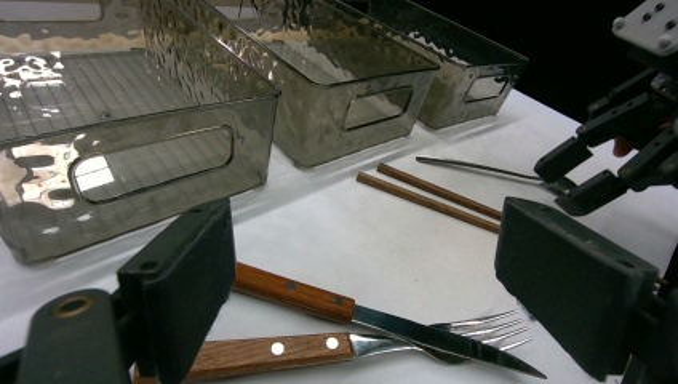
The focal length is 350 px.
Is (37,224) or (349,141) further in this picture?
(349,141)

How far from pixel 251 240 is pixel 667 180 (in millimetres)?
265

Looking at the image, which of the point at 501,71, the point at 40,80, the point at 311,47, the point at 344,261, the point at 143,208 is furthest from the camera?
the point at 311,47

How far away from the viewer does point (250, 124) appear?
0.21 m

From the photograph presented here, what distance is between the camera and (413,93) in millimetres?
318

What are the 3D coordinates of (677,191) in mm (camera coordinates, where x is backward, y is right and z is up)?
(-414, 406, 1)

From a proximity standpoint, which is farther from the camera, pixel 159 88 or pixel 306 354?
pixel 159 88

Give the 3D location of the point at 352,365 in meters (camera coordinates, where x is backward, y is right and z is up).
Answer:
(-0.178, 0.007, -0.089)

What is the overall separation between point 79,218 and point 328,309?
137 millimetres

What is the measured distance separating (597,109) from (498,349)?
0.711ft

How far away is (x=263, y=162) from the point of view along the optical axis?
0.24 metres

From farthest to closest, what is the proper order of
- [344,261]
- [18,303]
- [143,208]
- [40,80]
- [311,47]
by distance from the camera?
1. [311,47]
2. [40,80]
3. [344,261]
4. [143,208]
5. [18,303]

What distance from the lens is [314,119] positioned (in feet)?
0.84

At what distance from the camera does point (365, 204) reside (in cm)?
27.5

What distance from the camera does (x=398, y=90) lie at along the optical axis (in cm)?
31.6

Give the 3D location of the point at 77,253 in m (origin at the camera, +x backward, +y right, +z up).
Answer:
(-0.189, -0.144, -0.034)

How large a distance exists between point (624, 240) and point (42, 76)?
544 mm

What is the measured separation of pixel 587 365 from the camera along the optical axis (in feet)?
0.22

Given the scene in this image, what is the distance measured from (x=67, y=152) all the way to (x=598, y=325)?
197 mm

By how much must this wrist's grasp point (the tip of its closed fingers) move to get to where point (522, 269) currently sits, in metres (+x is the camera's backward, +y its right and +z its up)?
(0.030, 0.035, -0.011)

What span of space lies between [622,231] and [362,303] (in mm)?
284

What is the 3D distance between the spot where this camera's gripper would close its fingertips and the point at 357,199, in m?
0.16

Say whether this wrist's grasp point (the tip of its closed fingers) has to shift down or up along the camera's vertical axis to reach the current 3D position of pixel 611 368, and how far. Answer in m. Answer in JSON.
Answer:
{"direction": "down", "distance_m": 0.025}

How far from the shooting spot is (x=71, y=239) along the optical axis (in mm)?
181

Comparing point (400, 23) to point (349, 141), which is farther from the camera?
point (400, 23)

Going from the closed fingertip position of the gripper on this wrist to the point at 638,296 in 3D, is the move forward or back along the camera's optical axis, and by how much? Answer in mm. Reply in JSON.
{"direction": "back", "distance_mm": 54}

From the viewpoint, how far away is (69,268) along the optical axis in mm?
182
